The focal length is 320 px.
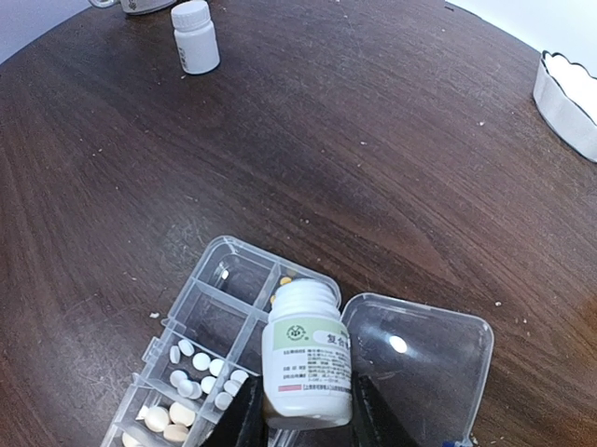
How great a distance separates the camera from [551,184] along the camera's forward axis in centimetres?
19.7

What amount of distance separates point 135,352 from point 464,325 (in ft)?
0.542

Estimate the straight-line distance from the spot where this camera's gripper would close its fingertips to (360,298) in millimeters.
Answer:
57

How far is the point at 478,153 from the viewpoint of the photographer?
8.10 inches

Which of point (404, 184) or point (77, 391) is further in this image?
point (404, 184)

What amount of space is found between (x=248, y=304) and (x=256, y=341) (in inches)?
0.66

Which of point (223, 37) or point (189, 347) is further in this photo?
point (223, 37)

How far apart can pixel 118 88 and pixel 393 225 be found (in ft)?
0.821

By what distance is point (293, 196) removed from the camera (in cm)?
17.8

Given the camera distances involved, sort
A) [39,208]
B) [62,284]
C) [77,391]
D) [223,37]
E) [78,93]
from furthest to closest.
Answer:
[223,37] > [78,93] > [39,208] > [62,284] > [77,391]

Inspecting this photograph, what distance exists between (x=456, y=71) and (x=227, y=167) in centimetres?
24.1

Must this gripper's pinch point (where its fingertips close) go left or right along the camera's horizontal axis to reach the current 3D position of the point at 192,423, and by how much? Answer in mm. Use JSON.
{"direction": "left", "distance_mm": 49}

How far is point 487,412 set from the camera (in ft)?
0.393

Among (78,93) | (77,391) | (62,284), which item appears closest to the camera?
(77,391)

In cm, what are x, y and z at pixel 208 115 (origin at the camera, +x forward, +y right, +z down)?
(21.1, -6.8, -7.6)

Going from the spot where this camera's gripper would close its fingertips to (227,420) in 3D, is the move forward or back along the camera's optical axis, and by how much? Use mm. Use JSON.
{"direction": "back", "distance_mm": 26}

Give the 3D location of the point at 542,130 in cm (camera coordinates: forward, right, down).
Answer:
(23.0, 22.5, -8.5)

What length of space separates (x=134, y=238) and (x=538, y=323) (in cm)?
23.8

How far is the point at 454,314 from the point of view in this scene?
0.146 metres

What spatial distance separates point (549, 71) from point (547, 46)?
0.224 metres

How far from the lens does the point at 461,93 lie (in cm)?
24.3

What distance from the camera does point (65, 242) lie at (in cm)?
15.6

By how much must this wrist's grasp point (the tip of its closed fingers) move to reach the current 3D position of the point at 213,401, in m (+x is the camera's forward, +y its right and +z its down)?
(0.024, -0.040, 0.023)

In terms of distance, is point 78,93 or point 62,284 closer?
point 62,284

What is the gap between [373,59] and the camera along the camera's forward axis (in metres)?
0.259

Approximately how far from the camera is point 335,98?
0.738 ft

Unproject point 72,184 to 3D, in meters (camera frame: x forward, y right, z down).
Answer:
(0.177, -0.159, -0.025)
